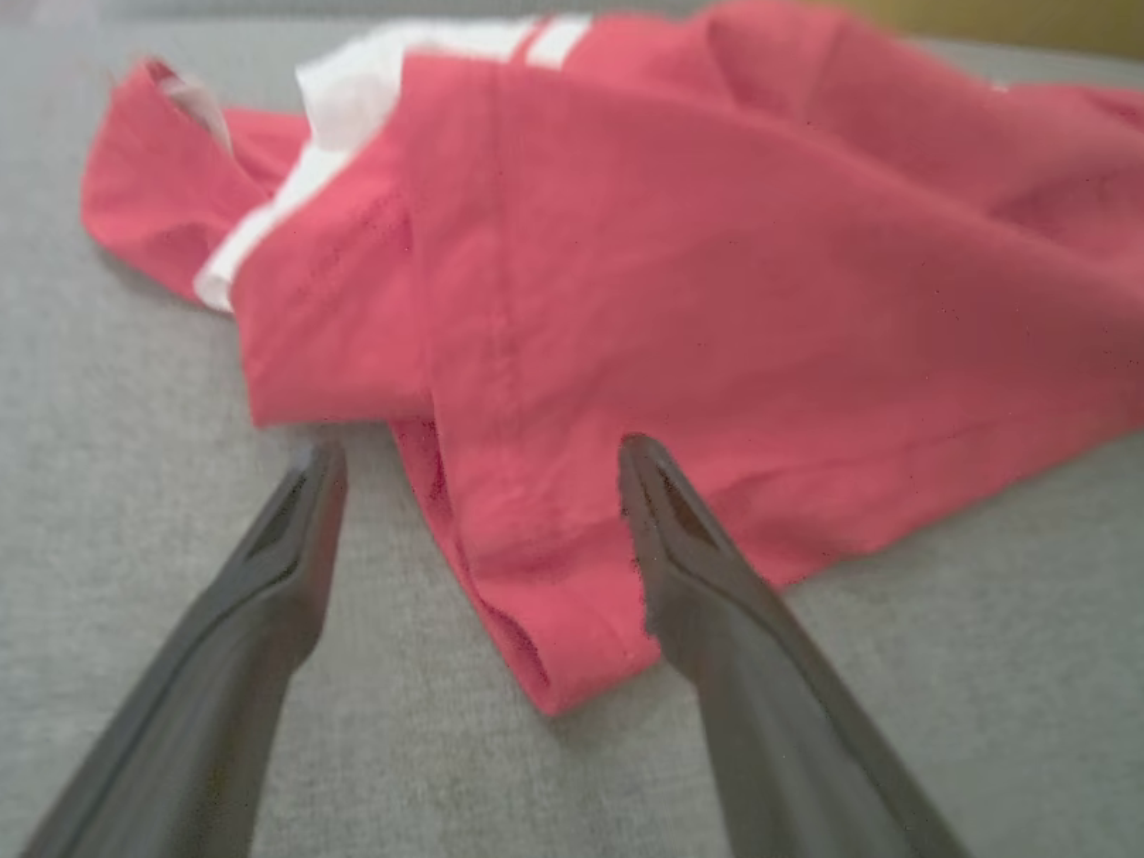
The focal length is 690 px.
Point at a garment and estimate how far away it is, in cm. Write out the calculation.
Pixel: (707, 286)
Endpoints: (701, 12), (787, 584)
Span in pixels = √((787 − 701)² + (584 − 12)²) = 578 px
Physical span ≈ 11.7 cm
Distance = focal length × physical span ÷ span in pixels = 690 × 11.7 ÷ 578 = 14.0 cm
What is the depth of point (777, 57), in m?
0.13
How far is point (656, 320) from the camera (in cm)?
13.5
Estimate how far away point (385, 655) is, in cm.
13.5
